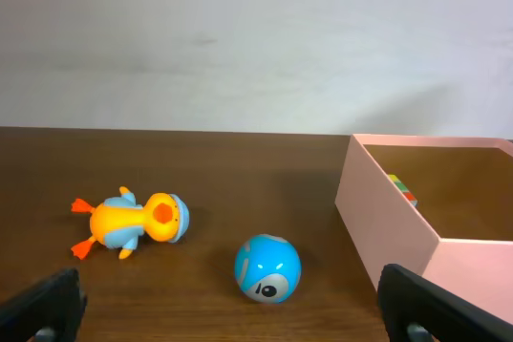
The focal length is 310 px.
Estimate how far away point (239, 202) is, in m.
0.420
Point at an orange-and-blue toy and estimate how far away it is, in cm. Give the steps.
Location: (121, 219)
Opposite edges: (90, 223), (188, 223)
Apparent size = 188 - 90 = 98 px
Physical size ≈ 10.0 cm
Distance = focal length * physical size / apparent size = 310 * 10.0 / 98 = 31.6 cm
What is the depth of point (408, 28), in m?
0.530
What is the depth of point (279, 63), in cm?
56.0
